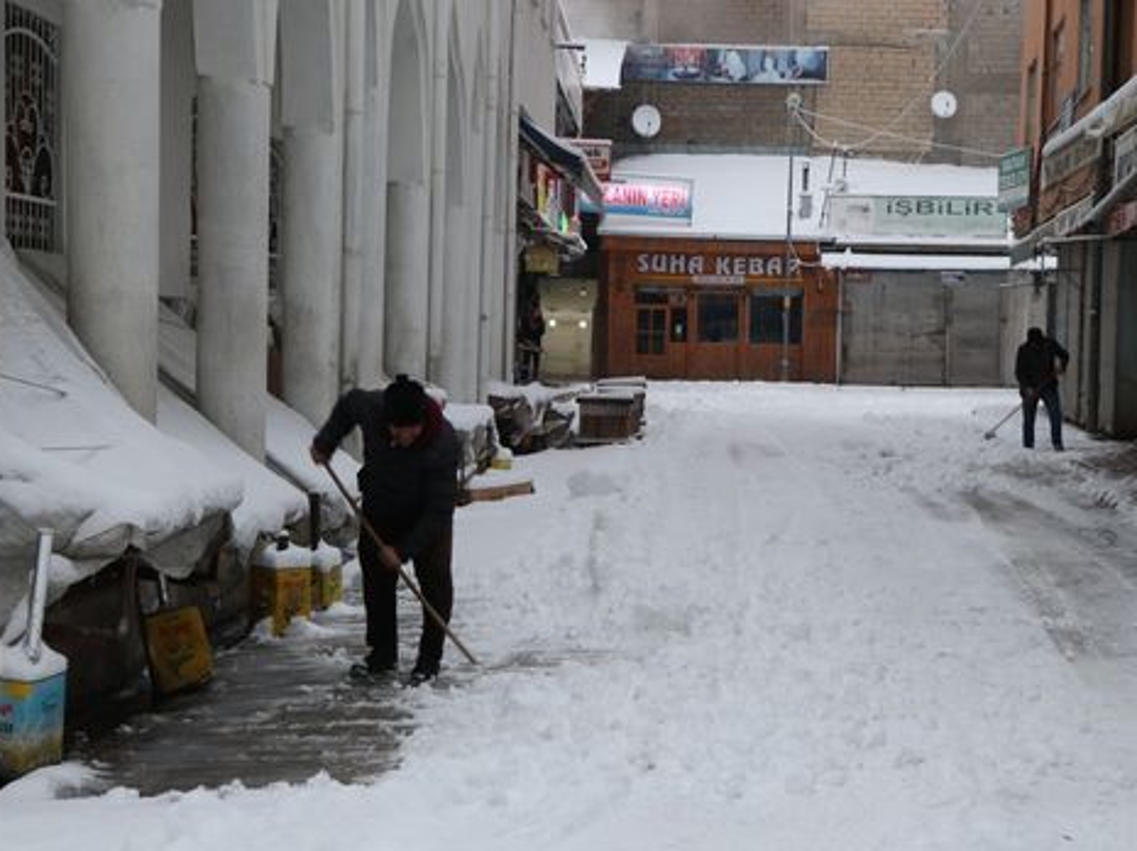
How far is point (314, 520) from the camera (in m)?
9.055
